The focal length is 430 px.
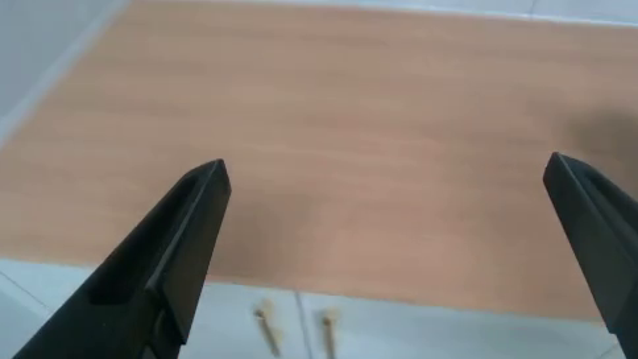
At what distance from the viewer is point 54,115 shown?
2.044 ft

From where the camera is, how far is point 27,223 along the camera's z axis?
514 mm

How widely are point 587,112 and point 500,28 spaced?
22.5 centimetres

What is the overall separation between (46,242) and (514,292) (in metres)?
0.511

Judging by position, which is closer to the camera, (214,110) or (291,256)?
(291,256)

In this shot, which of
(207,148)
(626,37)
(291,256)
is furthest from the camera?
(626,37)

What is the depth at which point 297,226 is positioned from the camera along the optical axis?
0.485 meters

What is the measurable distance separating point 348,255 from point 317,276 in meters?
0.041

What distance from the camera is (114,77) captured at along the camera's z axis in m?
0.669

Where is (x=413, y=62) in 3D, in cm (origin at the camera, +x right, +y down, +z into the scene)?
(14.9, -18.3, 65.9)

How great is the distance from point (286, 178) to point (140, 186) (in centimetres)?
17.7

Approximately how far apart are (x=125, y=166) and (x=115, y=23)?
0.340m

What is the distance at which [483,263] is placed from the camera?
17.37 inches

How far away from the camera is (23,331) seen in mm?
709

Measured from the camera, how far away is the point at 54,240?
1.628 feet

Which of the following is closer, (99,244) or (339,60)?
(99,244)

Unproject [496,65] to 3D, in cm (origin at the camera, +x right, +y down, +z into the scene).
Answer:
(27.9, -18.0, 64.8)

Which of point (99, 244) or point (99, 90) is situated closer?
point (99, 244)

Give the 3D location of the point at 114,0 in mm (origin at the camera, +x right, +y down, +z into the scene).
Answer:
(-374, -329, 819)

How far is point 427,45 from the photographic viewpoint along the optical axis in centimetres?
68.5

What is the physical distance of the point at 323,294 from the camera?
17.16 inches

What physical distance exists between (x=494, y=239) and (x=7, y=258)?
1.771 ft

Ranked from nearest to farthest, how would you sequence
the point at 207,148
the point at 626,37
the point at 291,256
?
the point at 291,256
the point at 207,148
the point at 626,37
